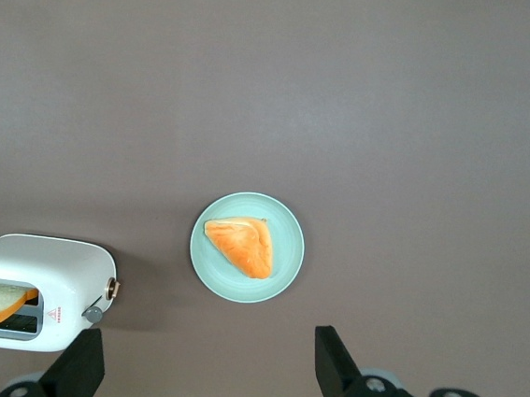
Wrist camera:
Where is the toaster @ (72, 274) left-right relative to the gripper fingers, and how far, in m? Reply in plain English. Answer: To line the gripper up with the toaster @ (72, 274), it needs to move 0.228 m left.
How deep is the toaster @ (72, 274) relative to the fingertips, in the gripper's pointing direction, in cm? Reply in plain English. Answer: Measured along the approach axis, the fingertips are short of the toaster @ (72, 274) by 35.5 cm.
